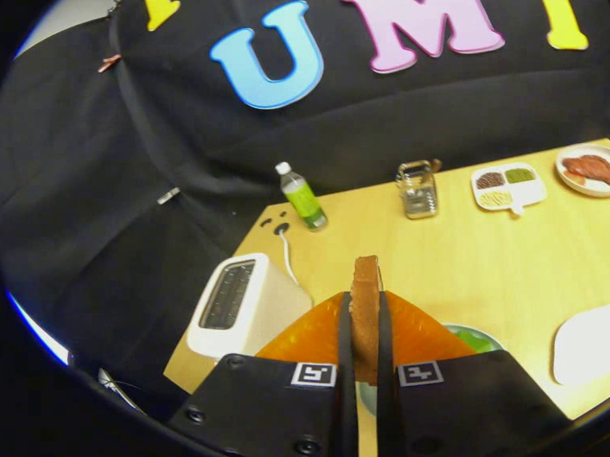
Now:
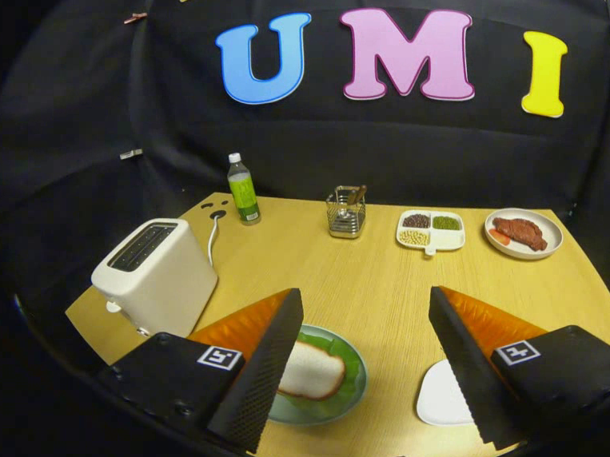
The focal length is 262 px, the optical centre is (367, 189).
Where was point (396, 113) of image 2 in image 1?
[432, 77]
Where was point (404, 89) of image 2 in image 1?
[433, 51]
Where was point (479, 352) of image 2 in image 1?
on the gripper
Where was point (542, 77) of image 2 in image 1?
[557, 13]
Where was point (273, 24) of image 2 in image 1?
[267, 21]
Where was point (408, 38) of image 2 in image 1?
[419, 0]
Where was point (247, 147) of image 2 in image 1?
[288, 152]
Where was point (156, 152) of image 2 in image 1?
[193, 185]
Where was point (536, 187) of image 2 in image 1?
[586, 118]
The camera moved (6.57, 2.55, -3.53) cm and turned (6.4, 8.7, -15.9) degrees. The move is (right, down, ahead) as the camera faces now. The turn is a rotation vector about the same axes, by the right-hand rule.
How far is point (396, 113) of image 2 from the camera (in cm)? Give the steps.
Match in image 1: (432, 77)
Lens distortion: too large to triangulate
Depth ≈ 67.3 cm
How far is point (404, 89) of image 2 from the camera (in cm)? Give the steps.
Match in image 1: (433, 51)
Lens distortion: too large to triangulate
Depth ≈ 63.7 cm
